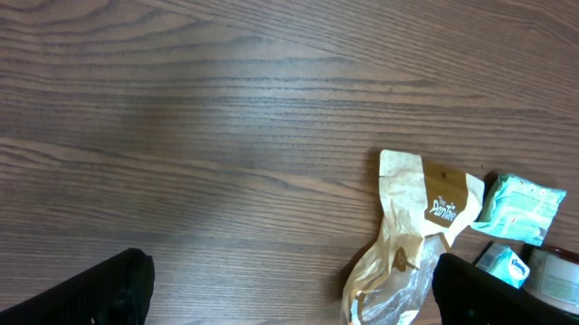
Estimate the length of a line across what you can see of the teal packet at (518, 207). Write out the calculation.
Actual span: about 7.4 cm
Endpoints: (509, 239), (527, 181)
Apparent span = sqrt((527 - 509)^2 + (239 - 181)^2) = 61 px
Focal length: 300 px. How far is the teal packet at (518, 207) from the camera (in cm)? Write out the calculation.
Distance from the camera = focal length * actual span / apparent span = 300 * 7.4 / 61 = 36.4 cm
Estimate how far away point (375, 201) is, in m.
0.32
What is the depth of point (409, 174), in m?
0.28
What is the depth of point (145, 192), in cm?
26.1
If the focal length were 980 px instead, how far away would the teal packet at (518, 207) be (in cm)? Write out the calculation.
Distance from the camera = focal length * actual span / apparent span = 980 * 7.4 / 61 = 118.9 cm
